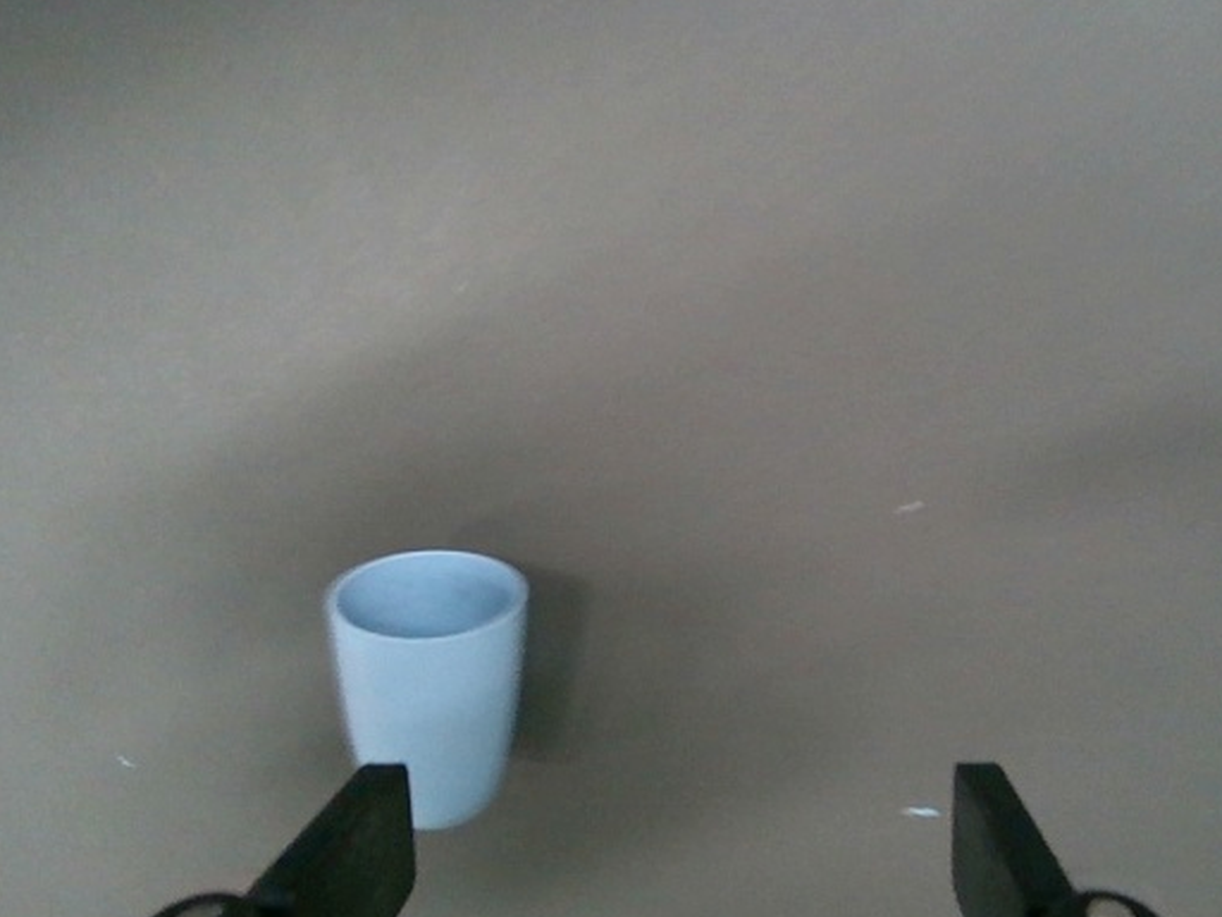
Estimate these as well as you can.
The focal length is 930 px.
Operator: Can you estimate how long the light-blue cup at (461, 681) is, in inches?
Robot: 4 in
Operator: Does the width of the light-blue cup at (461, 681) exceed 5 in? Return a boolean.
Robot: false
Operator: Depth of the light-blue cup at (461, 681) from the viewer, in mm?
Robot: 353 mm
